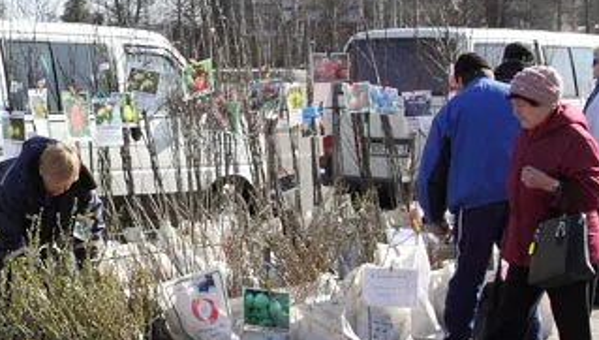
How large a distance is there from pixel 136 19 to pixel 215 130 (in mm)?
7705

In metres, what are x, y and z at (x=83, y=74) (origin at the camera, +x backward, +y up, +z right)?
(-10.33, 0.73, -1.64)

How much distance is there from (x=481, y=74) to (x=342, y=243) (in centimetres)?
154

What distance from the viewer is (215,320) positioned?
690 centimetres

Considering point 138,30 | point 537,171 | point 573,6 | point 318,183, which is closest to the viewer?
point 537,171

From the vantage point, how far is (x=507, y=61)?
26.6 feet

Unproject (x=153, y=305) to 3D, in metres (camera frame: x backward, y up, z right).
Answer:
(-6.93, -0.68, -0.74)

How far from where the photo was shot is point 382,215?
27.7 feet

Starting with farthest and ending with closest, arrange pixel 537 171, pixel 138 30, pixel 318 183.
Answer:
pixel 138 30 > pixel 318 183 > pixel 537 171

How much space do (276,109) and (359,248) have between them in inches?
62.1

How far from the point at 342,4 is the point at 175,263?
13305mm

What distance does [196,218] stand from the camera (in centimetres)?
834

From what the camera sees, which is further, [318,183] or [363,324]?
[318,183]

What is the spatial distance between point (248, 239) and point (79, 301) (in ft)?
5.52

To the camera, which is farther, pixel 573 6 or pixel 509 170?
pixel 573 6

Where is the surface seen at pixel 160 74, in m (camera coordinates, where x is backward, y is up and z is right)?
(-10.26, 0.72, -1.05)

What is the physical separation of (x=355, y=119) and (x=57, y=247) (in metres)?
4.23

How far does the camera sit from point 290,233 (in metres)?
8.08

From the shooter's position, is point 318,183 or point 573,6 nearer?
point 318,183

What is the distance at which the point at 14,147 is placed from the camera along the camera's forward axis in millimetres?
9279

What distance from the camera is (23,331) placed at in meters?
6.47

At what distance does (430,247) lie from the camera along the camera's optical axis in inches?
341

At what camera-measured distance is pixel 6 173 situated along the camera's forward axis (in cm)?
689
